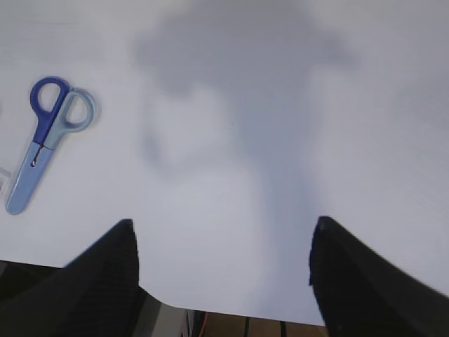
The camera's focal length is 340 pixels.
Prompt: How far would the fingers have to move in a straight line to touch the blue scissors at x=45, y=137? Answer in a sentence.
Response: The distance separating the blue scissors at x=45, y=137 from the fingertips is 224 millimeters.

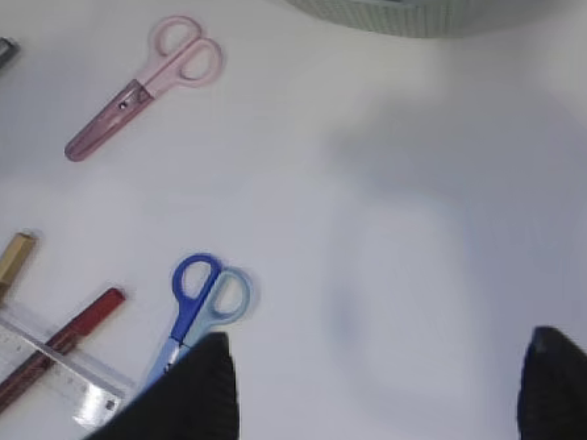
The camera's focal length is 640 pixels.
Prompt: How far would the fingers have to move in a straight line to touch the blue scissors at x=196, y=308? Answer in a sentence.
Response: The distance separating the blue scissors at x=196, y=308 from the fingertips is 310 millimeters.

